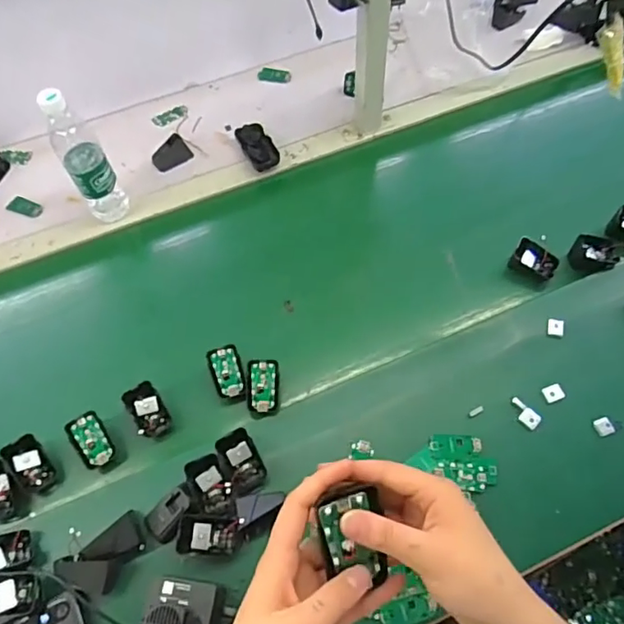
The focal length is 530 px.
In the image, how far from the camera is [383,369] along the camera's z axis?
75.4 cm

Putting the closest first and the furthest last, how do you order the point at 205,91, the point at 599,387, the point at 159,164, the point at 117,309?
the point at 599,387 → the point at 117,309 → the point at 159,164 → the point at 205,91

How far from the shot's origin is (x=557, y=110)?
1.068 metres

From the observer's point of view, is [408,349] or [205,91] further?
[205,91]

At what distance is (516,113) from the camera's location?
1.121 m

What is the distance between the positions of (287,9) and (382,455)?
85.3 cm

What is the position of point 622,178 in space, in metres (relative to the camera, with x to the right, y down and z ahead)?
(0.530, -0.228, 0.910)

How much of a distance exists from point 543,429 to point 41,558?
641 millimetres

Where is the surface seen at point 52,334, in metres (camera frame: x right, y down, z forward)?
(-0.393, 0.034, 0.807)

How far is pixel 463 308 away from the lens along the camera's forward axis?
806 mm

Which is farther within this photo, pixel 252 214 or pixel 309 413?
pixel 252 214

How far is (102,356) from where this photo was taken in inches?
31.21

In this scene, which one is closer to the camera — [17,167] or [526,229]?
[526,229]

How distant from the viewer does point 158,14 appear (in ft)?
3.313

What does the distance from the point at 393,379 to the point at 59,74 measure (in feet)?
2.763

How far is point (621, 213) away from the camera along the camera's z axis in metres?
0.835

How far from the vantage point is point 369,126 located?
3.143ft

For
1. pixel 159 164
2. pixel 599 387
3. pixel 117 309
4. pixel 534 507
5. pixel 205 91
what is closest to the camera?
pixel 534 507

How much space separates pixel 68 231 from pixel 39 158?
20.9 centimetres

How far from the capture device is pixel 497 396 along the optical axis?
0.718 m

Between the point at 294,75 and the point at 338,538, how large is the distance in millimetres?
969

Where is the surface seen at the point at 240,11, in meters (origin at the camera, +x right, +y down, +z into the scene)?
(-0.139, -0.582, 1.032)

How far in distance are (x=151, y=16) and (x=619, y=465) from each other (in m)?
1.075
